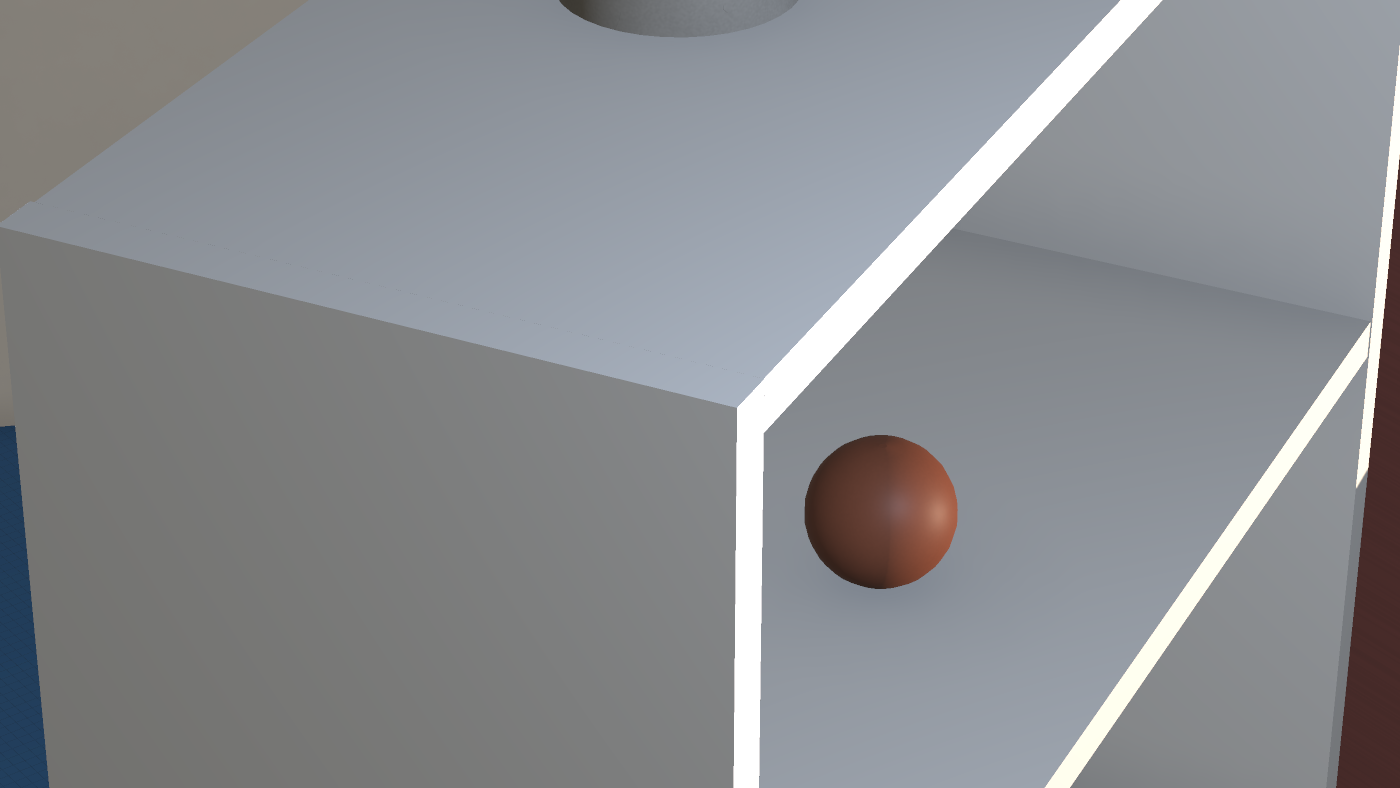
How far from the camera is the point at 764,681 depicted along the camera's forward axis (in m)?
1.096

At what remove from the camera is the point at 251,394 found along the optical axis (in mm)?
851

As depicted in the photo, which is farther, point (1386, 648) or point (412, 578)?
point (1386, 648)

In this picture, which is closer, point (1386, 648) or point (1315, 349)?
point (1315, 349)

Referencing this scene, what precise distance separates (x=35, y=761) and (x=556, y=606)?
248.8 centimetres

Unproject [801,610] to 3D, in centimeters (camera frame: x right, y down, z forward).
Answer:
(2.8, 6.0, 112.7)

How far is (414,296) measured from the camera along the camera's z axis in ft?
2.739

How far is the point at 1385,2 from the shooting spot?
47.95 inches

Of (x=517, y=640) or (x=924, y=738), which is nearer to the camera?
(x=517, y=640)

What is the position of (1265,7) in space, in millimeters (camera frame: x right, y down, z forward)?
(172, -118, 1237)

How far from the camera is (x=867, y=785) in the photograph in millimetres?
1055

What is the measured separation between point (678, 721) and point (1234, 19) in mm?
473

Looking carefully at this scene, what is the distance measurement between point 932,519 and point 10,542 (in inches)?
99.44

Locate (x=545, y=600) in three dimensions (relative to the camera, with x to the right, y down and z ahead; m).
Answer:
(-0.032, 0.043, 0.841)

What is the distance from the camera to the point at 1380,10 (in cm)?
122.0

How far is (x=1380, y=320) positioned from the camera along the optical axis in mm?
1280

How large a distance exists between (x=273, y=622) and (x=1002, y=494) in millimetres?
352

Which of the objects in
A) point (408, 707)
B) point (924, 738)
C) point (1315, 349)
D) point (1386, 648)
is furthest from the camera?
point (1386, 648)

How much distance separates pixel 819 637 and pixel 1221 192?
0.243 meters

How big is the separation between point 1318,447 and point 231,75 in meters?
0.491

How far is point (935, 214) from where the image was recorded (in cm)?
87.8

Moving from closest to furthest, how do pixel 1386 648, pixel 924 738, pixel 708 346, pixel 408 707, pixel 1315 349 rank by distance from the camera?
1. pixel 708 346
2. pixel 408 707
3. pixel 924 738
4. pixel 1315 349
5. pixel 1386 648

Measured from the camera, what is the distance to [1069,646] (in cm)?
111.1
